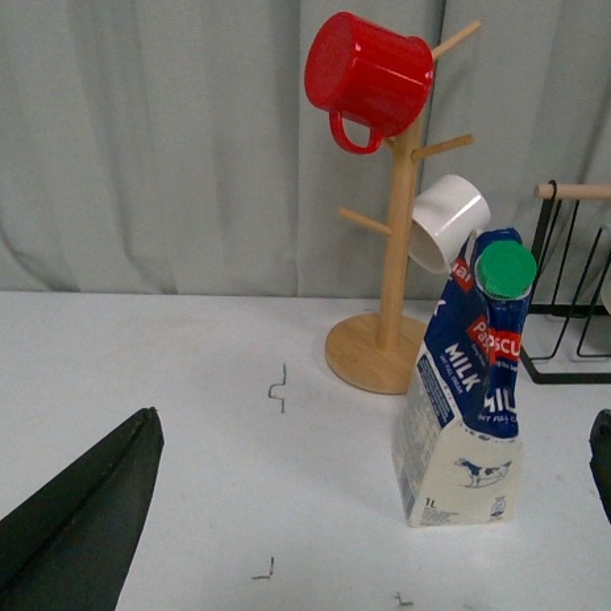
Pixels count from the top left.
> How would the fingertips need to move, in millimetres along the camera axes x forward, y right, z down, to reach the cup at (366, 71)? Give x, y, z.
256, 24, -179
